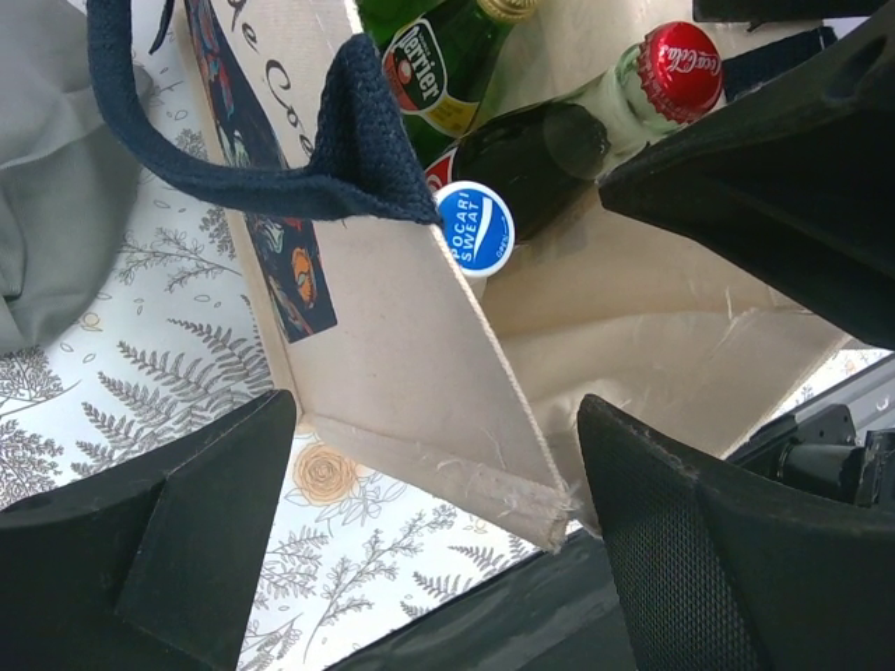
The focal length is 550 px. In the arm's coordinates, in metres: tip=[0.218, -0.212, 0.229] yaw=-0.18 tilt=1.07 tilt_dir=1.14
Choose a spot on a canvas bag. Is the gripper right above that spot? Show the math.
Canvas bag: pixel (409, 385)
Going straight down, the gripper lands at: (431, 406)
Gap right in the image ≈ -0.007 m
Gap up in the image ≈ 0.006 m
Image right, in the arm's axes = (cos(yaw), sin(yaw)) = (cos(-0.18), sin(-0.18)) = (0.984, -0.179)
Image up, in the arm's axes = (-sin(yaw), cos(yaw)) = (0.179, 0.984)
Move = gap right · image right + gap up · image up = -0.007 · (0.984, -0.179) + 0.006 · (0.179, 0.984) = (-0.006, 0.007) m
Goal = tip + move = (0.218, -0.212) + (-0.006, 0.007) = (0.212, -0.205) m
Distance to move = √((-0.006)² + 0.007²) = 0.009 m
Lined up (within 0.02 m)? 0.009 < 0.02, so yes
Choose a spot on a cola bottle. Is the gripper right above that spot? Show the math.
Cola bottle: pixel (541, 153)
Going straight down, the gripper lands at: (431, 406)
Gap right in the image ≈ 0.048 m
Gap up in the image ≈ 0.090 m
Image right, in the arm's axes = (cos(yaw), sin(yaw)) = (cos(-0.18), sin(-0.18)) = (0.984, -0.179)
Image up, in the arm's axes = (-sin(yaw), cos(yaw)) = (0.179, 0.984)
Move = gap right · image right + gap up · image up = 0.048 · (0.984, -0.179) + 0.090 · (0.179, 0.984) = (0.063, 0.080) m
Goal = tip + move = (0.218, -0.212) + (0.063, 0.080) = (0.281, -0.132) m
Distance to move = √(0.063² + 0.080²) = 0.102 m
Lined up (within 0.02 m)? 0.102 ≥ 0.02, so no
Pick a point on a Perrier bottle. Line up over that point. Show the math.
Perrier bottle: pixel (439, 59)
Going straight down, the gripper lands at: (431, 406)
Gap right in the image ≈ 0.032 m
Gap up in the image ≈ 0.155 m
Image right, in the arm's axes = (cos(yaw), sin(yaw)) = (cos(-0.18), sin(-0.18)) = (0.984, -0.179)
Image up, in the arm's axes = (-sin(yaw), cos(yaw)) = (0.179, 0.984)
Move = gap right · image right + gap up · image up = 0.032 · (0.984, -0.179) + 0.155 · (0.179, 0.984) = (0.059, 0.147) m
Goal = tip + move = (0.218, -0.212) + (0.059, 0.147) = (0.277, -0.065) m
Distance to move = √(0.059² + 0.147²) = 0.158 m
Already lined up (within 0.02 m)? 0.158 ≥ 0.02, so no
